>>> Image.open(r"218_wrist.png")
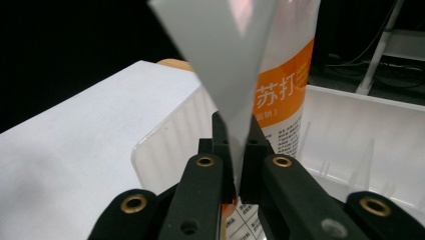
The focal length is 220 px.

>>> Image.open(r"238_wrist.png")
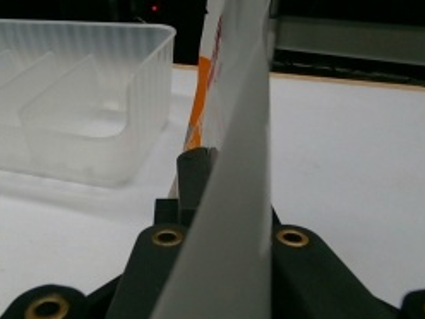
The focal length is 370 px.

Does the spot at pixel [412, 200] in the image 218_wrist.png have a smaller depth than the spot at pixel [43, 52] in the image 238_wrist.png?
yes

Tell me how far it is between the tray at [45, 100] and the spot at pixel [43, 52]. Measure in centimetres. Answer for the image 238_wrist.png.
11.5

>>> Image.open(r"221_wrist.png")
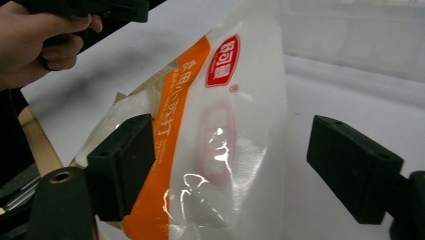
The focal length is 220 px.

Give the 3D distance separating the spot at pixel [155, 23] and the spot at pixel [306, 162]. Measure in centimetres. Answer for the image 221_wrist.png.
37.9

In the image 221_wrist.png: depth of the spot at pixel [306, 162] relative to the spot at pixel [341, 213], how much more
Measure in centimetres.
2.7

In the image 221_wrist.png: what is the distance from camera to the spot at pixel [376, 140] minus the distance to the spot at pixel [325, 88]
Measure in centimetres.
-4.5

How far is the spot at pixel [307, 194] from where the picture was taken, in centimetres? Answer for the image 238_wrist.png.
29.8

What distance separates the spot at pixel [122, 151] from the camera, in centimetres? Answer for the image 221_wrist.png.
6.9

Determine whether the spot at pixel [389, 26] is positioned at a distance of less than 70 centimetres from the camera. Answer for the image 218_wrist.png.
no

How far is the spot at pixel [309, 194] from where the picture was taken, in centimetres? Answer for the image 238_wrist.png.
29.8

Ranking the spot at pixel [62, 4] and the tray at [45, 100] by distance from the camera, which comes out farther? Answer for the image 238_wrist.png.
spot at pixel [62, 4]

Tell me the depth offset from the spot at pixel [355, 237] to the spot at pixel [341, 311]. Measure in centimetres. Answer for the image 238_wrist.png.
-20.8

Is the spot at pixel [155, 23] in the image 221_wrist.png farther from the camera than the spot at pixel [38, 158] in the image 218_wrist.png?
yes

